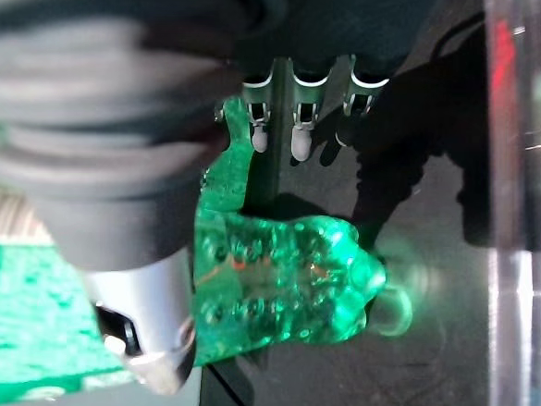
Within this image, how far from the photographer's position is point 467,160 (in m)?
0.15

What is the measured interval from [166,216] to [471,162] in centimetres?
15.4

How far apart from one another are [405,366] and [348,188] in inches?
4.51

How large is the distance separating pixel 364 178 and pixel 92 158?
175 mm

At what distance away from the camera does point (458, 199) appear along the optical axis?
155mm

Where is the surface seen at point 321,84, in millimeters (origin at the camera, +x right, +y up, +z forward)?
(21, 50, 127)

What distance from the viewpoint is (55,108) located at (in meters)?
0.04

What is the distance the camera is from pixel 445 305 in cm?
15.6

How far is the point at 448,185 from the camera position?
158 millimetres

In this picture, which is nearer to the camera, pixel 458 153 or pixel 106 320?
pixel 106 320

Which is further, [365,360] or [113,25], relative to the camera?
[365,360]

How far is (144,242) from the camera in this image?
0.06 metres

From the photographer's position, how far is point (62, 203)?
0.05 metres

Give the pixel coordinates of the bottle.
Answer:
(283, 276)

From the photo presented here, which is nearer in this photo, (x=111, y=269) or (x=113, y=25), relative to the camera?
(x=113, y=25)

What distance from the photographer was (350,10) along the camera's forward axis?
0.07 m

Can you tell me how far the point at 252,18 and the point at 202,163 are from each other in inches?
1.11

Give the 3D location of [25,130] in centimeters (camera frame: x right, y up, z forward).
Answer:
(-3.9, 1.2, 4.6)
